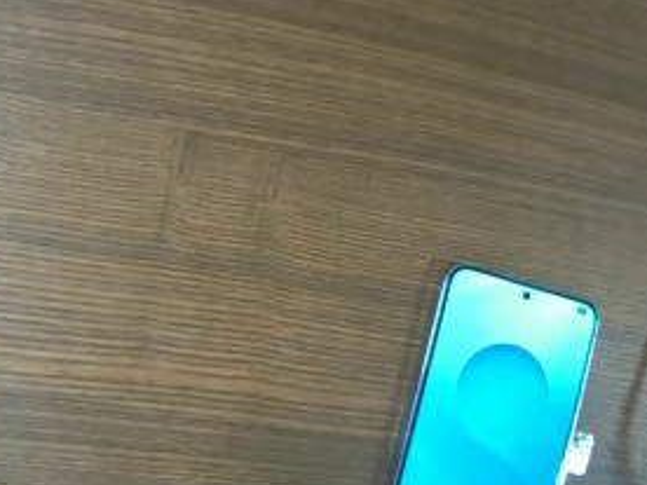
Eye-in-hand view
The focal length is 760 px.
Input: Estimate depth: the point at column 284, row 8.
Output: 29.8 cm.
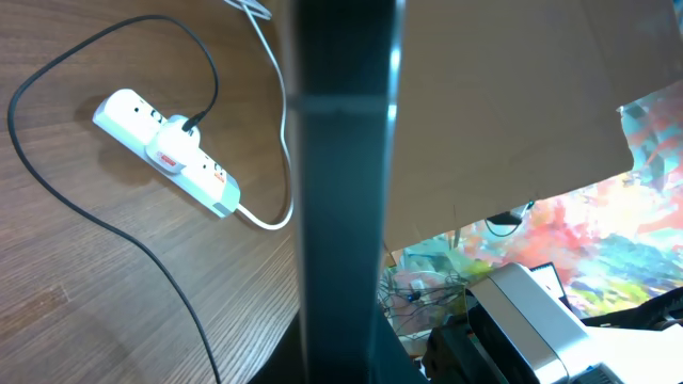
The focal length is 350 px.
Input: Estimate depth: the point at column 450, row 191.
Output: 93.3 cm.
